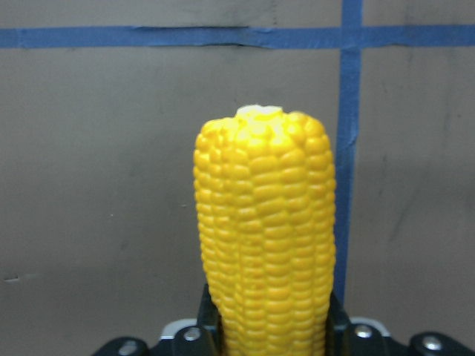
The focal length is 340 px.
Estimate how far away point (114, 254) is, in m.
0.201
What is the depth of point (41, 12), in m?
0.181
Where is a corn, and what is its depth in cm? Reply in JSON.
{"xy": [264, 170], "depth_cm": 10.6}
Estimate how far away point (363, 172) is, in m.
0.181
